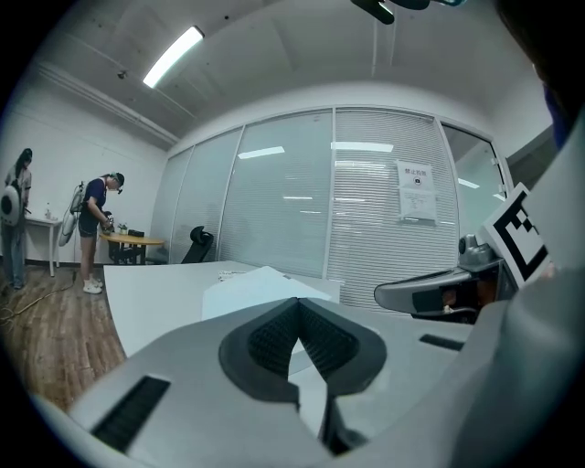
> From where this photo was taken, how far away is the spot at x=260, y=282? Answer in centimetres. Format: JSON
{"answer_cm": 37}
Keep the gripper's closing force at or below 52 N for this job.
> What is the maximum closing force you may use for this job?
52 N
> Tell me which of the spot at x=177, y=292 and the spot at x=382, y=303 sits nearer to the lens. Format: JSON
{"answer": "spot at x=382, y=303"}
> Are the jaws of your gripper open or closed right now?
The gripper is closed, with its jaw tips touching.
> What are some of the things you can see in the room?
Two people, tables, glass partitions, a ceiling light, a paper notice, gripper jaws
> If I'm looking through this camera, how far away is the spot at x=310, y=258? Answer in centimetres. Format: JSON
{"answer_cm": 104}
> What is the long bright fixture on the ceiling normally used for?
Lighting the room
> Identify whichever of the spot at x=188, y=228 and the spot at x=296, y=250 lies farther from the camera. Format: JSON
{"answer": "spot at x=188, y=228"}
